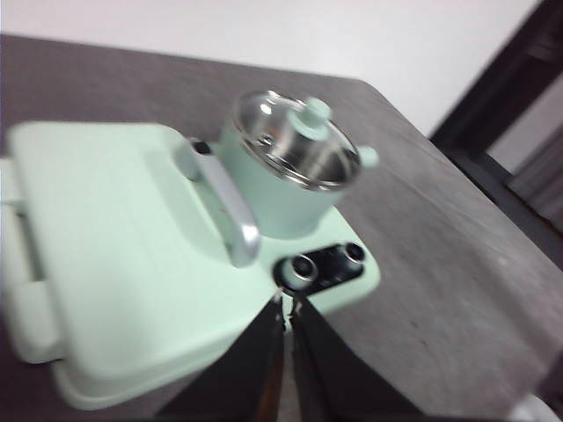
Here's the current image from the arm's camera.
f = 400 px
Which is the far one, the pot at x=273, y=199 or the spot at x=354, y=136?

the spot at x=354, y=136

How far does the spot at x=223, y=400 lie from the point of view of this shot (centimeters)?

7.1 cm

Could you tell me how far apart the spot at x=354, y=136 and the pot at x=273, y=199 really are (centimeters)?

50.1 cm

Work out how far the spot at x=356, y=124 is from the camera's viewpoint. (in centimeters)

90.3 cm

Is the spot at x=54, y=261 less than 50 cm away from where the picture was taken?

yes

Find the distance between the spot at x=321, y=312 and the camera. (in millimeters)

411 mm

